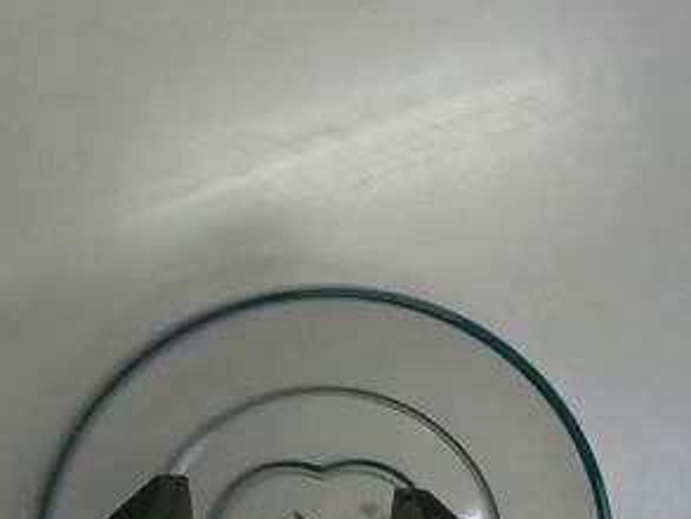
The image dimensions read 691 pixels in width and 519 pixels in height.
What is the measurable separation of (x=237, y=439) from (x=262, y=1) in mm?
148

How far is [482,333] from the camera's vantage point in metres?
0.326

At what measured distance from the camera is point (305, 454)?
0.320 meters

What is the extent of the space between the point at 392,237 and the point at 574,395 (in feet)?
0.284

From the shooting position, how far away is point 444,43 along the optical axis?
1.063 ft

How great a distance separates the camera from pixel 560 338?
0.331 metres

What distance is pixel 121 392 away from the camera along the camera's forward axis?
31.2cm

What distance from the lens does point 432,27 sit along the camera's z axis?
1.061 feet

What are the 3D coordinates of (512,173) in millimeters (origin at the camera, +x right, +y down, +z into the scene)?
(57, -29, 328)

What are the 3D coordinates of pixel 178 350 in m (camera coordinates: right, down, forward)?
(-0.058, 0.031, 0.315)

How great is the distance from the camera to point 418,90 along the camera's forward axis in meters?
0.323

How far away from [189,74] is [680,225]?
17.7 centimetres

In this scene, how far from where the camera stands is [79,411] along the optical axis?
312 millimetres

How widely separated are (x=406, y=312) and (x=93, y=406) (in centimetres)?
11.3

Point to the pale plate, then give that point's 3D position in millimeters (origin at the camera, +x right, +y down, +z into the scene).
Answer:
(531, 477), at (67, 79, 331)
